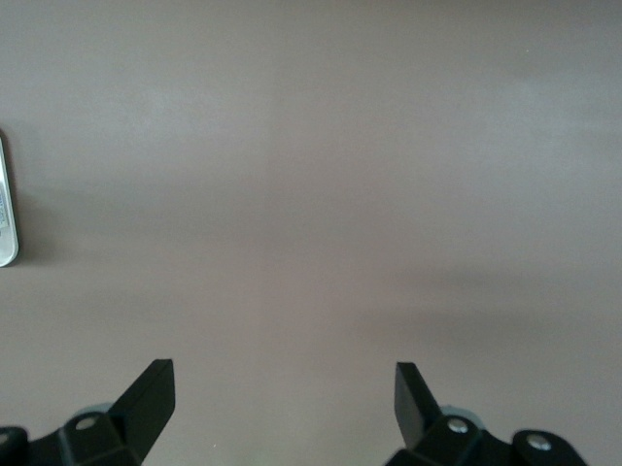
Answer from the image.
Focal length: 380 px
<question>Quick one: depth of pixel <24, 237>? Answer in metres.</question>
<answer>Estimated at 0.575 metres.</answer>
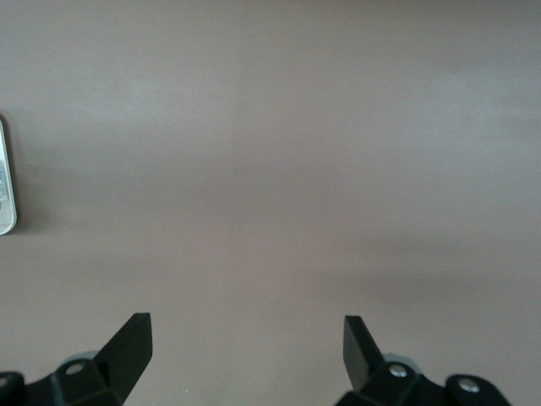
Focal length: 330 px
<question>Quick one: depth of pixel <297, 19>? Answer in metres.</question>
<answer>Estimated at 0.523 metres.</answer>
